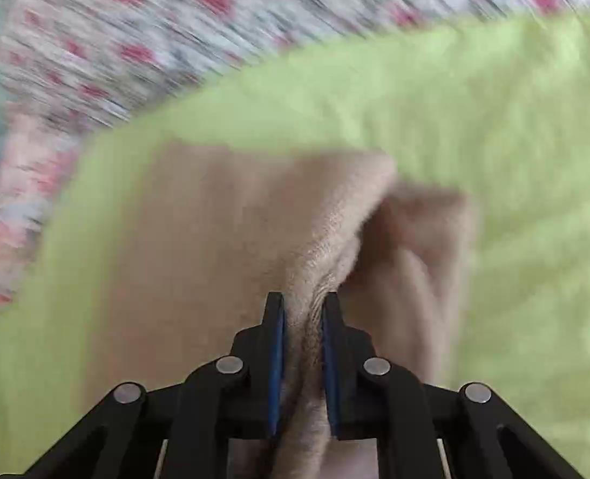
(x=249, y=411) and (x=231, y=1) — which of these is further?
(x=231, y=1)

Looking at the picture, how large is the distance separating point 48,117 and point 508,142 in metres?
0.768

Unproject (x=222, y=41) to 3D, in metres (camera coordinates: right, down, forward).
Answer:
(-0.087, -0.232, 0.336)

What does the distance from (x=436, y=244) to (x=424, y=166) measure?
7.4cm

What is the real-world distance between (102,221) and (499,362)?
17.45 inches

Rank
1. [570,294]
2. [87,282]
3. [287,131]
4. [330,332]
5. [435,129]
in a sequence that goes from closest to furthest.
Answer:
[330,332], [570,294], [435,129], [287,131], [87,282]

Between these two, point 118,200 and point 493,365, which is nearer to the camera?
point 493,365

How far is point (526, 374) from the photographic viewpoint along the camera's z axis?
0.123m

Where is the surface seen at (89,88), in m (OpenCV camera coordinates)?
(-0.340, -0.242, 0.429)

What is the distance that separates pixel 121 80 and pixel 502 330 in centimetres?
53.3

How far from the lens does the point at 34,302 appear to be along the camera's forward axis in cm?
43.0

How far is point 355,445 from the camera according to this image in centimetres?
11.5

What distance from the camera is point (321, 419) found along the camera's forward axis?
99 millimetres

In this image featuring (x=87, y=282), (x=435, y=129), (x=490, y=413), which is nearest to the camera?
(x=490, y=413)

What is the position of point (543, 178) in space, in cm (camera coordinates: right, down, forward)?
(14.4, -3.3, 15.2)

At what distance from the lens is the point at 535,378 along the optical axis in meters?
0.119

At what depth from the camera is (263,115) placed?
0.978 ft

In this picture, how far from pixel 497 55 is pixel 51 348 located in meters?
0.579

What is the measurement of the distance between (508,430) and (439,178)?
0.554ft

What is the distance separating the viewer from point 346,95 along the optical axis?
0.857 ft

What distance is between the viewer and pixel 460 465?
0.180 feet

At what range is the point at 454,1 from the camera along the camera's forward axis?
0.227m

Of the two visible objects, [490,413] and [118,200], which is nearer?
[490,413]
